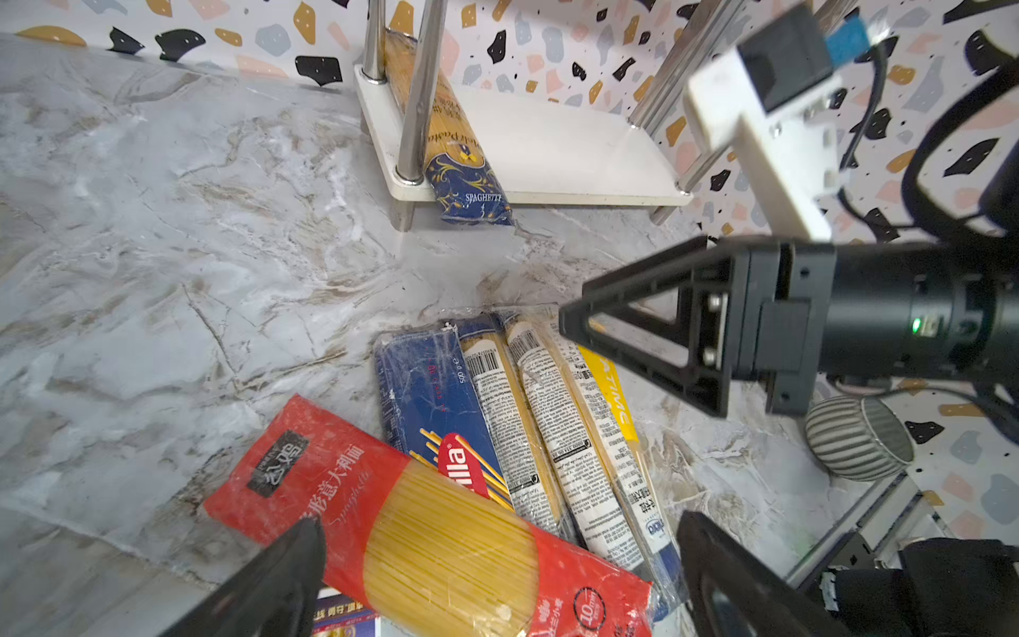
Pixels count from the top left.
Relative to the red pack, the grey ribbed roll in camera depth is farther.
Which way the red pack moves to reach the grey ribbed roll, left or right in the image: right.
